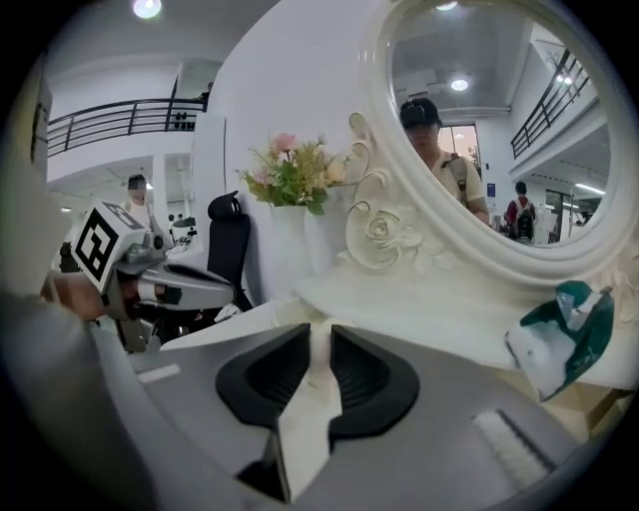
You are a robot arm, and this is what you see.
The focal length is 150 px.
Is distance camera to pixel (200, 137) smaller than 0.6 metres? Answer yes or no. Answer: no
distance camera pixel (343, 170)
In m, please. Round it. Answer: 0.24 metres
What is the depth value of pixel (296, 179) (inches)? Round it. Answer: 9 inches
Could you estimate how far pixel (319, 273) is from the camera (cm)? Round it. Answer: 33 centimetres
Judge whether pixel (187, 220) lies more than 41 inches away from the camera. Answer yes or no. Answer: yes
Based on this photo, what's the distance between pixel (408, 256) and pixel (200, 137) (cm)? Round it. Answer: 153 centimetres
